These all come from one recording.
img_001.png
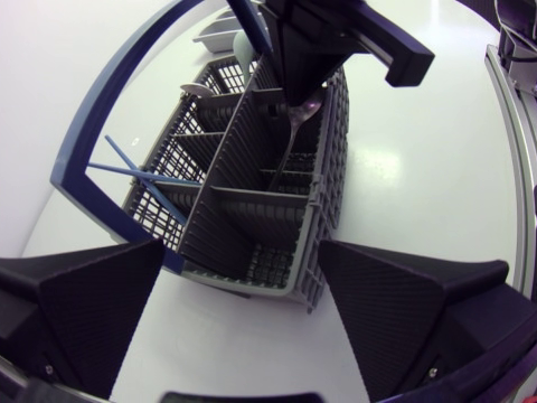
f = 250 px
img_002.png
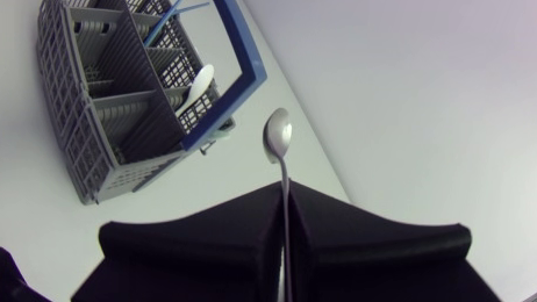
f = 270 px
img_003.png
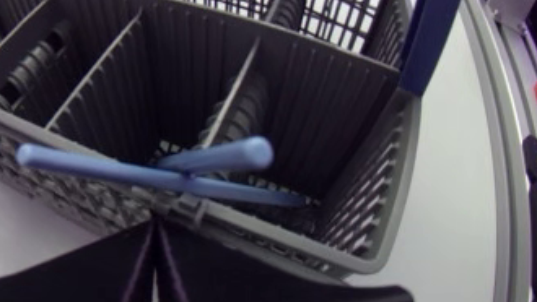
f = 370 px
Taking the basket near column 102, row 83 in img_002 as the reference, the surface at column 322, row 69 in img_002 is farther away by 521 millimetres.
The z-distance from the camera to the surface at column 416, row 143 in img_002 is 643 millimetres.
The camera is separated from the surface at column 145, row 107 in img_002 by 222 millimetres.
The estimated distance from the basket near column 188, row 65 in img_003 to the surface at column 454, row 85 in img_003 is 261 millimetres.
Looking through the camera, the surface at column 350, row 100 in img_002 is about 723 millimetres away.
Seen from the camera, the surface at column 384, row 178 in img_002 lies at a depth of 704 millimetres.
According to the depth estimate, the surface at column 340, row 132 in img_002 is 753 millimetres from the camera.
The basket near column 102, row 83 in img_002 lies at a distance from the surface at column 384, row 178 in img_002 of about 706 millimetres.
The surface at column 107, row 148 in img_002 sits 152 millimetres from the camera.
